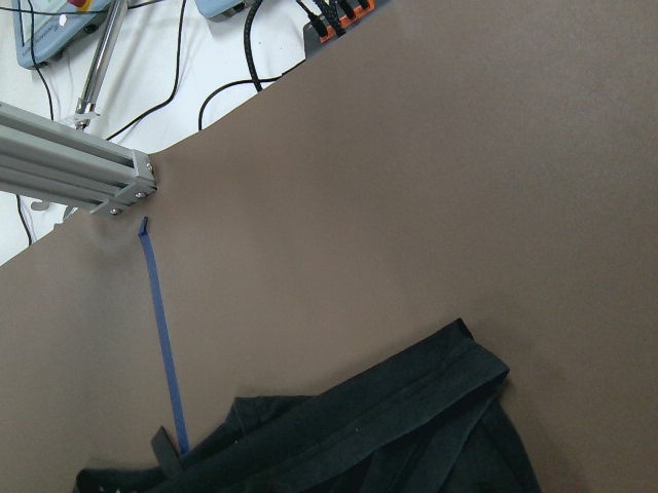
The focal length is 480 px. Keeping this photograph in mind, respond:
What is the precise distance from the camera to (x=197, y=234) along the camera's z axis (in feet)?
1.255

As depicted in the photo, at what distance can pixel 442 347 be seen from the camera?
0.269 metres

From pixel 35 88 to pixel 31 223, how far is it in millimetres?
222

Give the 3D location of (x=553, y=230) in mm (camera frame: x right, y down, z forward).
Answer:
(120, -8, 255)

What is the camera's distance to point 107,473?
38.7cm

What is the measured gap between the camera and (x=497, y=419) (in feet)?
0.826

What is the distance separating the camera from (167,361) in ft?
1.246

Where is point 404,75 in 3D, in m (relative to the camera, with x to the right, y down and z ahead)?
(0.049, -0.112, 0.313)

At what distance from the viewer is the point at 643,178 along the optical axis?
0.238 meters

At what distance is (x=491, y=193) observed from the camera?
27.4cm

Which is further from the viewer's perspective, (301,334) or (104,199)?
(104,199)

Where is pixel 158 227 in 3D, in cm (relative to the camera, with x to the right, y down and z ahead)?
(-14.6, -1.5, 40.5)

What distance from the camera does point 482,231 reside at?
274 millimetres

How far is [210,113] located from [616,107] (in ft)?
1.381

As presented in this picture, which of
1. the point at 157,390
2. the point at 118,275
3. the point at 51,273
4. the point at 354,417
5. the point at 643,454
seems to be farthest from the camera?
the point at 51,273

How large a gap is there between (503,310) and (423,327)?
4.7cm

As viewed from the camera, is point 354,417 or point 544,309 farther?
point 354,417

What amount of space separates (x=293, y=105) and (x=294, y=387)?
0.667 ft

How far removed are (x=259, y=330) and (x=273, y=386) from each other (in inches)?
1.60

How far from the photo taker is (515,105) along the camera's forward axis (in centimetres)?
27.5

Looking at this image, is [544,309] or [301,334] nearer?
[544,309]

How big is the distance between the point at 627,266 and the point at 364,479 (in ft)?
0.612

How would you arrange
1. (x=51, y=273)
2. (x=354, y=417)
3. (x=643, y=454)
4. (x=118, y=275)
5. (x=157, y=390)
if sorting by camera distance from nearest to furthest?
(x=643, y=454), (x=354, y=417), (x=157, y=390), (x=118, y=275), (x=51, y=273)
